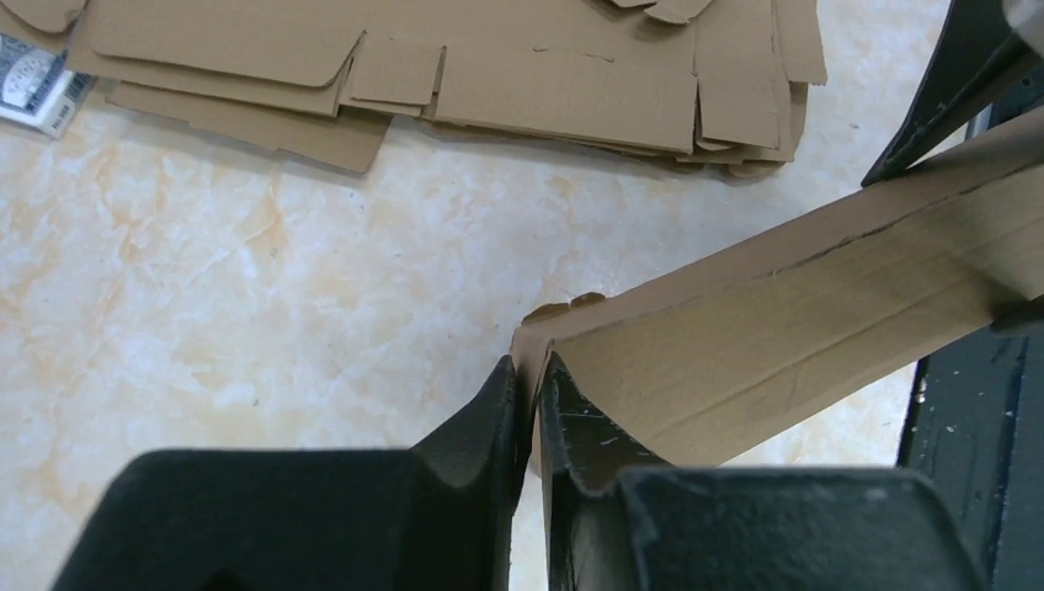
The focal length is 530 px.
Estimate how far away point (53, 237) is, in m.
0.356
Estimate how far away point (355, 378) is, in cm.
34.2
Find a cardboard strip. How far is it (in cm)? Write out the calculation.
Pixel: (339, 142)
Endpoints: (114, 92), (378, 145)
Apparent size = √((378 − 114)² + (145 − 92)²) = 269 px
True size ≈ 17.6 cm
Distance = focal length × true size / apparent size = 530 × 17.6 / 269 = 34.7 cm
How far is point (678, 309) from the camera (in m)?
0.162
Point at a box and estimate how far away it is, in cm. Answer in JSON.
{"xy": [712, 356], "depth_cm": 16.9}
